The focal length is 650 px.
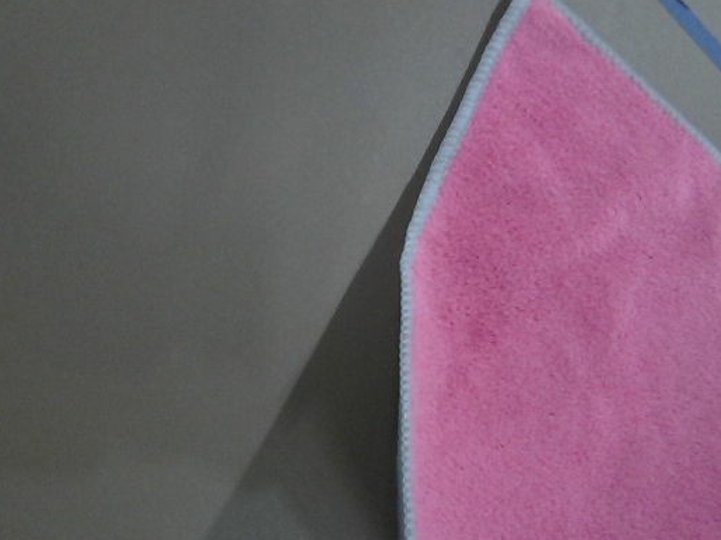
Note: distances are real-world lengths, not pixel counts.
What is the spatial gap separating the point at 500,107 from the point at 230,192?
0.106 meters

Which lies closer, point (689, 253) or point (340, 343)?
point (340, 343)

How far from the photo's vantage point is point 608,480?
0.818ft

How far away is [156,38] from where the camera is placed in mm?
194

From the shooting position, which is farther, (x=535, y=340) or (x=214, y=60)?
(x=535, y=340)

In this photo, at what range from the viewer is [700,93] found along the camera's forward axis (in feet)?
0.940

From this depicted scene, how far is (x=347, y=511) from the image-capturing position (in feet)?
0.693

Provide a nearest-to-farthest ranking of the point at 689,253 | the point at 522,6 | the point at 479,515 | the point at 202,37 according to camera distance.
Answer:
the point at 202,37 → the point at 479,515 → the point at 522,6 → the point at 689,253

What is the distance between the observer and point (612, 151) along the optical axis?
0.258 m

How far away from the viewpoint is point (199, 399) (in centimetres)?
19.5

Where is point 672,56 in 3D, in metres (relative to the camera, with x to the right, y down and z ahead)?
(0.134, -0.092, 0.280)

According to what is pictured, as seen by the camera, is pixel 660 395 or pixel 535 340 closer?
pixel 535 340

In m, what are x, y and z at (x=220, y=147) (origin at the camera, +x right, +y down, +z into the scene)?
(-0.043, -0.037, 0.200)

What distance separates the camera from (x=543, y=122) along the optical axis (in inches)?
9.70

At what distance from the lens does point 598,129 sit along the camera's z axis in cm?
25.6

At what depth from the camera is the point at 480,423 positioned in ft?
0.745

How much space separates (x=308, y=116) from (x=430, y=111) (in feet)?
0.150

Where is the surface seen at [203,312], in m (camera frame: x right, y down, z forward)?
(-0.047, 0.013, 0.196)

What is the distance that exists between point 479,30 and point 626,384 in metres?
0.148

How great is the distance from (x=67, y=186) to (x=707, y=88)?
265mm

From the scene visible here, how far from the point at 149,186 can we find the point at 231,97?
0.038m

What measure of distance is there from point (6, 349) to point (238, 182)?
80mm

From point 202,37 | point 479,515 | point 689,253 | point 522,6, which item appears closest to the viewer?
point 202,37
